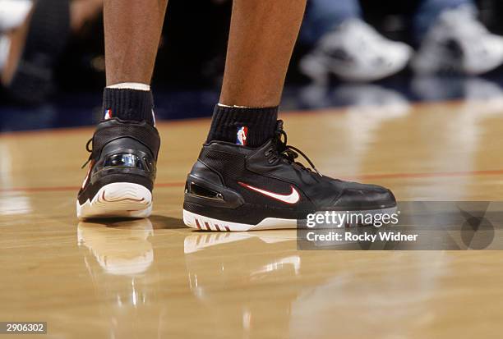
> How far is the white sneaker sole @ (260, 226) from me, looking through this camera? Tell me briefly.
2.15m from the camera.
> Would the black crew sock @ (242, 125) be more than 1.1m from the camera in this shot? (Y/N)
Y
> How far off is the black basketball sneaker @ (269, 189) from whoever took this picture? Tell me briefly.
2.15m or so.
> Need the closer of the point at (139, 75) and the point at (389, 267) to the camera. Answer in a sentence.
The closer one is the point at (389, 267).
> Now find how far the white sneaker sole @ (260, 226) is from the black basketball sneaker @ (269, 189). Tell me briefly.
Best guess: 0.06m.
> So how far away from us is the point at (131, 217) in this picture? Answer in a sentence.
Its depth is about 2.28m.
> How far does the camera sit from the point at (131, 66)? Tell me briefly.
About 2.27m from the camera.
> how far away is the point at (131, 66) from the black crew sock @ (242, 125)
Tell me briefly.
Somewhere around 0.25m.
